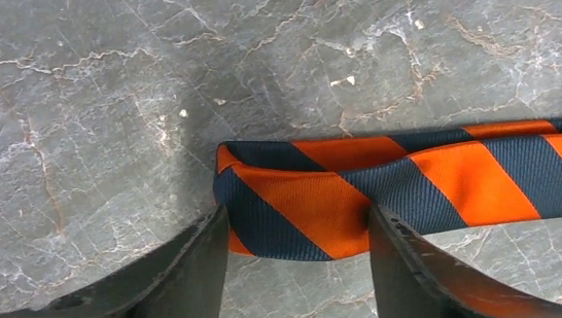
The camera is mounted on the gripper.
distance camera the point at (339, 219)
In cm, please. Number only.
15.0
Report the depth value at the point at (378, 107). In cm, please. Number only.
16.2
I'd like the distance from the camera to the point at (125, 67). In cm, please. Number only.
15.4
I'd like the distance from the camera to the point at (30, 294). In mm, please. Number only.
168
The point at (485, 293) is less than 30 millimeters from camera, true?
No
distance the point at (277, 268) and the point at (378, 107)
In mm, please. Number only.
72
